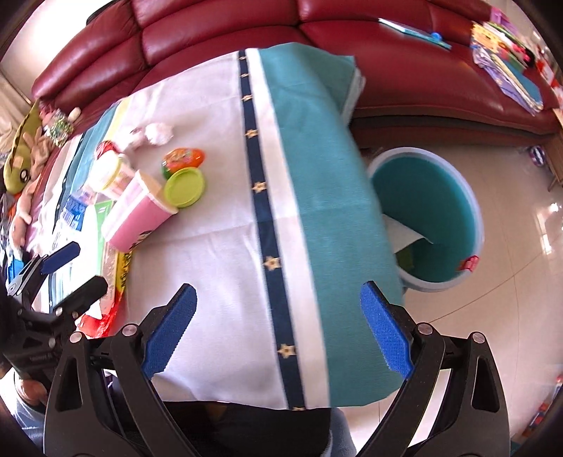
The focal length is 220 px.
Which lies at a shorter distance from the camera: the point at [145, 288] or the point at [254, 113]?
the point at [145, 288]
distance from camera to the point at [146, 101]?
0.383 m
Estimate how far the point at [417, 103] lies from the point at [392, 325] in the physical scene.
0.618 m
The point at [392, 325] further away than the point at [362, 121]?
no
